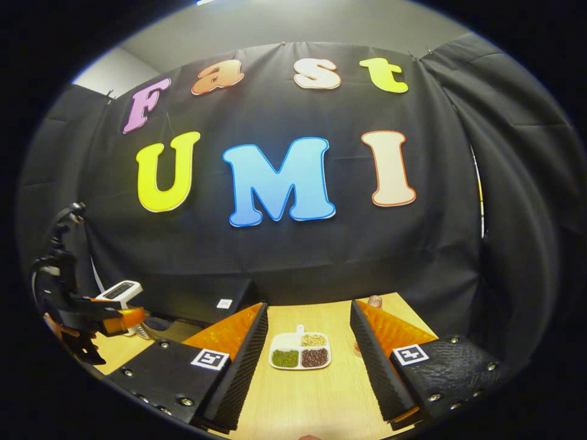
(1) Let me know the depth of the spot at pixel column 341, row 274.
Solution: 64.1 centimeters
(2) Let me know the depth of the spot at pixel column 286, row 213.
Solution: 61.9 centimeters
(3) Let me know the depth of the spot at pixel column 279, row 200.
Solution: 61.0 centimeters
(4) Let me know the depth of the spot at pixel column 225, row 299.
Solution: 42.1 centimeters
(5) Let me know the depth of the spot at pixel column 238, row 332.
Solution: 9.5 centimeters
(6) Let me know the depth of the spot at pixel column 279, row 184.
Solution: 60.4 centimeters
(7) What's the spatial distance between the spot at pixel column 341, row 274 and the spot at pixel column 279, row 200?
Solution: 35.2 centimeters
